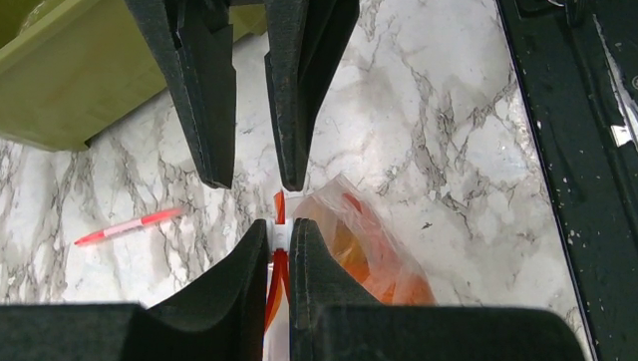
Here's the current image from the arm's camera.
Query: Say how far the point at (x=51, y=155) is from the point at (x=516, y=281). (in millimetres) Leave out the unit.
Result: 519
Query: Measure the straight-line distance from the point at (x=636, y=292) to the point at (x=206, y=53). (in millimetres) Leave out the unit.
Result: 318
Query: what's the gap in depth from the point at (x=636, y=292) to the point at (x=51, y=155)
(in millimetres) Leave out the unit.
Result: 214
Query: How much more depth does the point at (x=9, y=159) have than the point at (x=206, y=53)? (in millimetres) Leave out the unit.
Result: 392
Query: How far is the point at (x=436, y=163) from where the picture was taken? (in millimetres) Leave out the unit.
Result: 363
